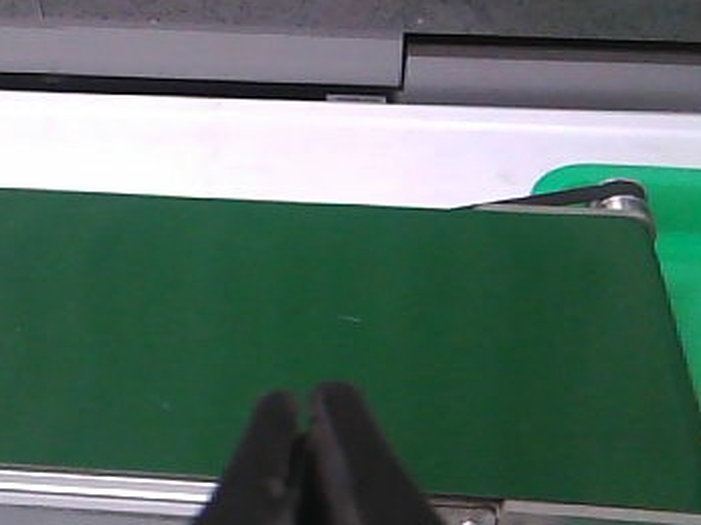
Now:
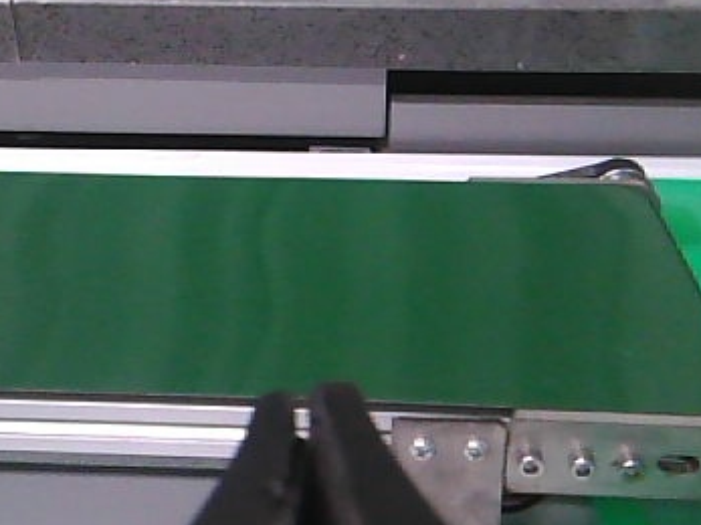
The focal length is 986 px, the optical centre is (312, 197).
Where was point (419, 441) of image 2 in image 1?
hidden
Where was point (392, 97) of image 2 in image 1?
[409, 51]
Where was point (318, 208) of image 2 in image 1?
[335, 241]
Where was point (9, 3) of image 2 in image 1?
out of view
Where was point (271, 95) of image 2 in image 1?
[290, 50]
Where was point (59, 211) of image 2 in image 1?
[97, 240]
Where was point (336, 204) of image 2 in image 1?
[352, 236]
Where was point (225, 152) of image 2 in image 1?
[245, 101]
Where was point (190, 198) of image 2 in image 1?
[217, 225]
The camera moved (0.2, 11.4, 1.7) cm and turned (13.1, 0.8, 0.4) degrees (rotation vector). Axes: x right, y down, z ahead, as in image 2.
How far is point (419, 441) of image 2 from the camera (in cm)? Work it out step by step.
Same point in image 1: hidden, so can't triangulate
Depth by eye: about 29.4 cm
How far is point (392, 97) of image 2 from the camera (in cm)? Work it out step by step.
Same point in image 1: (409, 51)
Lens distortion: small
With the camera's turn undone = (409, 51) rotated by (-13.1, -0.8, -0.4) degrees = (394, 277)
Parallax in y = 277 - 97 = 180 px
Pixels from centre = 277 - 197 = 80 px
Depth = (focal length * move down - pixels from centre * move ahead) / parallax = (986 * 11.4 - 80 * 1.7) / 180 = (11240.4 - 136) / 180 = 11104.4 / 180 = 61.7 cm
